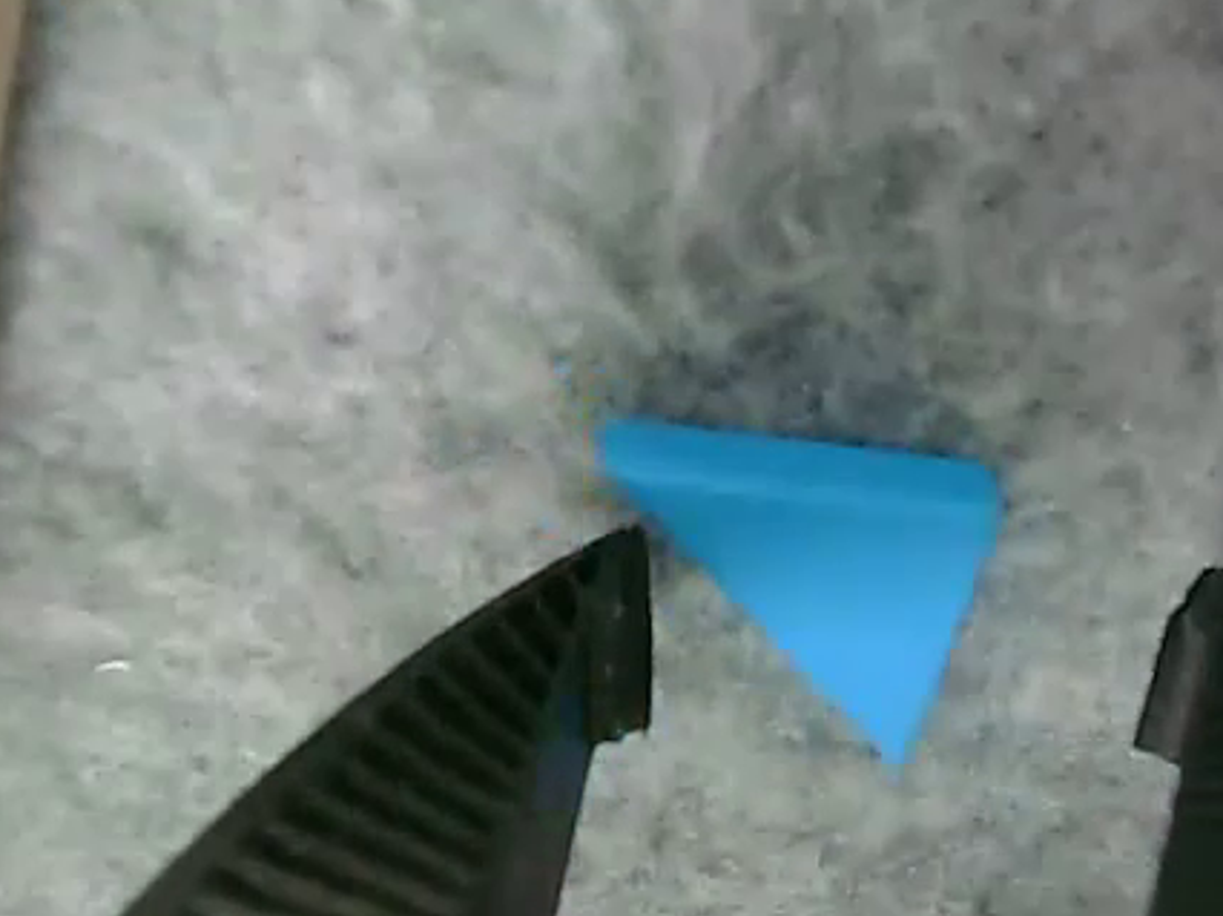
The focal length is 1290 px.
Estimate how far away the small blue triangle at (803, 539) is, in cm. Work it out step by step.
Actual span ≈ 2.1 cm
Opposite edges: (739, 604), (895, 448)
Apparent span = √((895 − 739)² + (604 − 448)²) = 221 px
Depth = focal length × actual span ÷ apparent span = 1290 × 2.1 ÷ 221 = 12.3 cm
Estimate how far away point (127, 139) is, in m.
0.101
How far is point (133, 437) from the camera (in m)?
0.116
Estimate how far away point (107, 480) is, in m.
0.118
